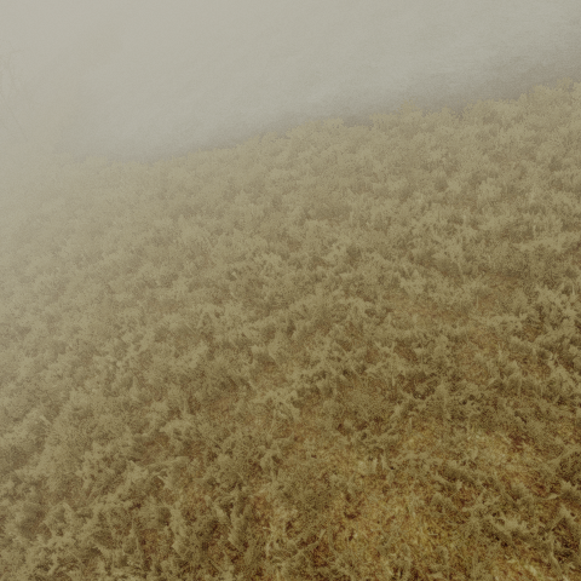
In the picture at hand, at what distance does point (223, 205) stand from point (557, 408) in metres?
7.58

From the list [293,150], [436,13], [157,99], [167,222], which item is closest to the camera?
[167,222]

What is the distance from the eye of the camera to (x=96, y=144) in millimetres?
16461

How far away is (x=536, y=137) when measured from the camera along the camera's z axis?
8.27 metres

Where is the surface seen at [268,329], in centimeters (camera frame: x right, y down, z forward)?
(-41, 66, 675)

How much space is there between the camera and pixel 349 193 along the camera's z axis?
27.8 ft

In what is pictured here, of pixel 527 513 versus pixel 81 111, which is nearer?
pixel 527 513

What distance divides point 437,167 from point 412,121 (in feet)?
6.24

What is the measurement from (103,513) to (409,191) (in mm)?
7652

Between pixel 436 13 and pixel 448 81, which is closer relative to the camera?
pixel 448 81

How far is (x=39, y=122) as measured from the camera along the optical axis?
20.1 meters

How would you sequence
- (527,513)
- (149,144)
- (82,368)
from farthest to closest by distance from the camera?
(149,144)
(82,368)
(527,513)

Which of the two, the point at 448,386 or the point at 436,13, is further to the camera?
the point at 436,13

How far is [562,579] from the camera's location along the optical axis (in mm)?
3926

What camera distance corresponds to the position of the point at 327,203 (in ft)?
27.2

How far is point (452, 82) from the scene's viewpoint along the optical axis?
1146cm

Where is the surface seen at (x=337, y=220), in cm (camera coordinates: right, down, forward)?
(99, -153, 837)

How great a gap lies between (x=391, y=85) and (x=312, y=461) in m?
12.0

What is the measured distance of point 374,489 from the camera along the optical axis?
4.79m

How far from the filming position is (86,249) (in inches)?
379

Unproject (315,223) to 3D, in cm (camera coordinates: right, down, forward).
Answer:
(47, -135, 766)

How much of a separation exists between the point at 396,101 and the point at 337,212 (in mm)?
5609

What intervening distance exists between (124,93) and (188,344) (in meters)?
21.0
